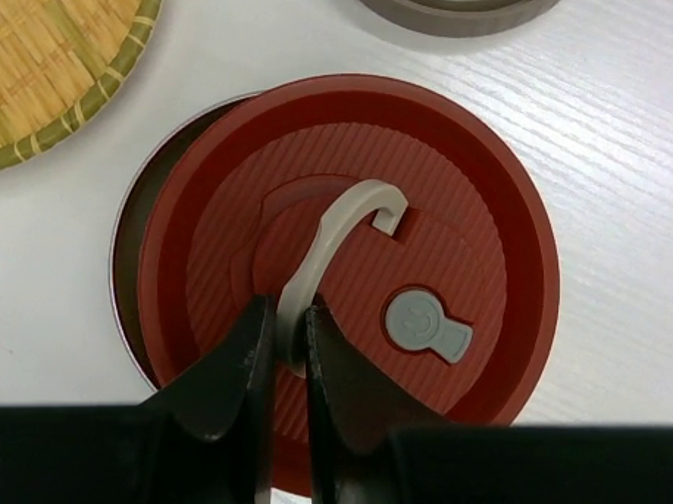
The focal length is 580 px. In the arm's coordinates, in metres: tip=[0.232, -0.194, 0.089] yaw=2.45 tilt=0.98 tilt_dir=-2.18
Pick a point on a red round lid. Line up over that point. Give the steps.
Red round lid: at (241, 204)
Going straight down, the gripper lands at: (314, 306)
Gap right in the picture ≈ -0.014 m
Gap up in the picture ≈ 0.029 m
Picture right, in the arm's axes = (cos(yaw), sin(yaw)) = (cos(2.45), sin(2.45)) = (-0.770, 0.638)
Picture up, in the arm's axes = (-sin(yaw), cos(yaw)) = (-0.638, -0.770)
Move = gap right × picture right + gap up × picture up = -0.014 × (-0.770, 0.638) + 0.029 × (-0.638, -0.770) = (-0.008, -0.031) m
Target = tip + move = (0.232, -0.194) + (-0.008, -0.031) = (0.224, -0.225) m
Length of the move = √((-0.008)² + (-0.031)²) = 0.032 m
Lined up to begin with (within 0.02 m)? 0.032 ≥ 0.02, so no
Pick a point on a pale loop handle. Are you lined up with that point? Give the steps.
Pale loop handle: at (369, 197)
Going straight down, the gripper lands at: (314, 306)
Gap right in the picture ≈ 0.022 m
Gap up in the picture ≈ 0.028 m
Picture right, in the arm's axes = (cos(yaw), sin(yaw)) = (cos(2.45), sin(2.45)) = (-0.770, 0.638)
Picture up, in the arm's axes = (-sin(yaw), cos(yaw)) = (-0.638, -0.770)
Move = gap right × picture right + gap up × picture up = 0.022 × (-0.770, 0.638) + 0.028 × (-0.638, -0.770) = (-0.035, -0.008) m
Target = tip + move = (0.232, -0.194) + (-0.035, -0.008) = (0.197, -0.202) m
Length of the move = √((-0.035)² + (-0.008)²) = 0.036 m
Lined up (within 0.02 m)? 0.036 ≥ 0.02, so no
